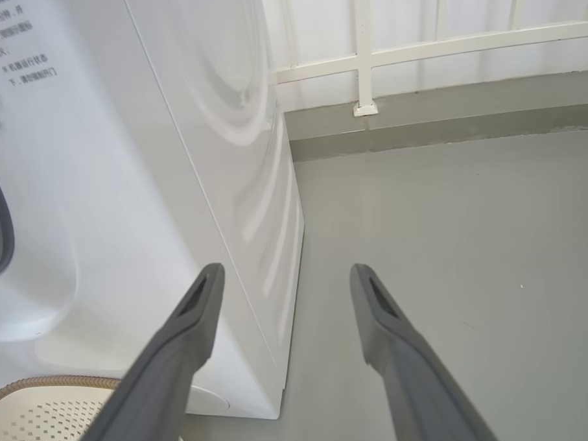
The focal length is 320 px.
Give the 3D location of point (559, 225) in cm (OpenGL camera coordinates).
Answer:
(51.2, -0.9, -62.3)

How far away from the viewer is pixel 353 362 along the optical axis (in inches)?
19.11

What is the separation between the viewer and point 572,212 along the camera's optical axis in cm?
64.1

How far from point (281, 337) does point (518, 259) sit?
1.480 feet

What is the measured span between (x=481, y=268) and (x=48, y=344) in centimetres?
66.5

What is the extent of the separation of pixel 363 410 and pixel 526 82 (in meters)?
1.082

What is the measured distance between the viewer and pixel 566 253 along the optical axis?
57.0 cm

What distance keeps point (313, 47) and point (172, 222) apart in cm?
91.0

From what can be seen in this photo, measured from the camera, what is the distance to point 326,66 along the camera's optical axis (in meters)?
0.925

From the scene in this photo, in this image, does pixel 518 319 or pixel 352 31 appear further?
pixel 352 31

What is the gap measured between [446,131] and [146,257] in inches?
35.73

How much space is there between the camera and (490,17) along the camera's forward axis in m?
0.883

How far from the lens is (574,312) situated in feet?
1.591

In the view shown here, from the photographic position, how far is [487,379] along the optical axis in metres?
0.434

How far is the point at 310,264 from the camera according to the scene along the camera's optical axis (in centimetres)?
65.9

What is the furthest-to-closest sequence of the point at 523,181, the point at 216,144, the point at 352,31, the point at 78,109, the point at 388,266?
the point at 352,31 → the point at 523,181 → the point at 388,266 → the point at 216,144 → the point at 78,109

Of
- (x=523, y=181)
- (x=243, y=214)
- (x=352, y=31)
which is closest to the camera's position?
(x=243, y=214)

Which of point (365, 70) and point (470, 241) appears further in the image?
point (365, 70)

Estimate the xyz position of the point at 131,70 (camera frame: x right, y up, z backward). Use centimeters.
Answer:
(-9.0, 8.4, -17.0)

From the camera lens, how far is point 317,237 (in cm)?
71.5

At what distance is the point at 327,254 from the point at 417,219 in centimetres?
21.7

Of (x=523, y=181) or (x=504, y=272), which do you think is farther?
(x=523, y=181)

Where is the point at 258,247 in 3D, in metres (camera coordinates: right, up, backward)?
(-0.042, -0.033, -0.382)
